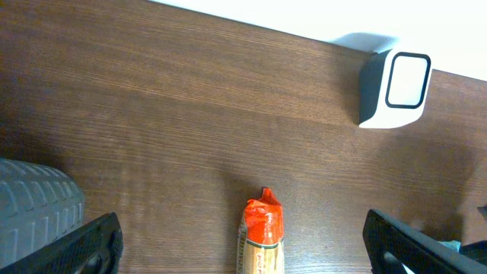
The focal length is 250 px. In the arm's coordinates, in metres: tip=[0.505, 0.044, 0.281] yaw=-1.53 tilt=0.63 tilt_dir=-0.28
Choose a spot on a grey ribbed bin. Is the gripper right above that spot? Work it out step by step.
Grey ribbed bin: at (41, 195)
Spot straight below the gripper: (201, 184)
Offset right in the image ≈ -0.155 m
Offset up in the image ≈ -0.004 m
Image right, in the arm's axes = (cos(yaw), sin(yaw)) = (cos(-1.53), sin(-1.53)) = (0.041, -0.999)
Image up, in the arm's axes = (-sin(yaw), cos(yaw)) = (0.999, 0.041)
Move = offset right × image right + offset up × image up = -0.155 × (0.041, -0.999) + (-0.004) × (0.999, 0.041) = (-0.010, 0.155) m
Goal = tip + move = (0.505, 0.044) + (-0.010, 0.155) = (0.495, 0.199) m
Distance to move = √((-0.010)² + 0.155²) = 0.155 m
Lined up (within 0.02 m)? 0.155 ≥ 0.02, so no
